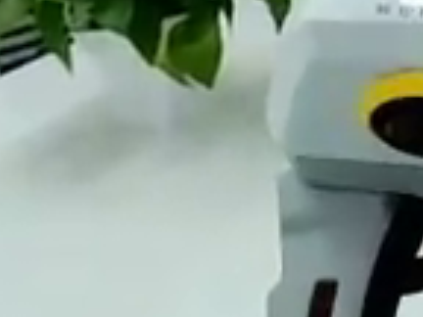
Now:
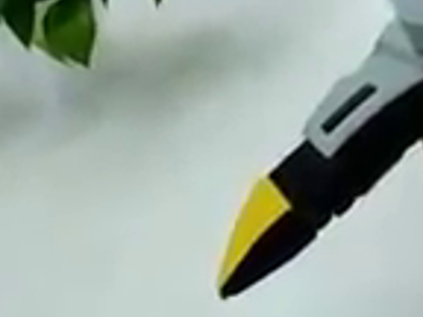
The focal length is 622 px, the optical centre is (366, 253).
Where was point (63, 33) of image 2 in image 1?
[187, 53]
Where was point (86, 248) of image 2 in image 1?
[234, 268]
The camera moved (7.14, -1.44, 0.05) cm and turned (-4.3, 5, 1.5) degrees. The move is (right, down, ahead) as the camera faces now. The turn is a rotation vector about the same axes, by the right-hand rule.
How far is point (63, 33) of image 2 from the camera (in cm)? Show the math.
Same point in image 1: (187, 53)
Lens distortion: too large to triangulate
Depth by eye: about 53.2 cm
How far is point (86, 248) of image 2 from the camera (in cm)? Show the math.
Same point in image 1: (234, 268)
Lens distortion: too large to triangulate
Depth by eye: about 41.0 cm
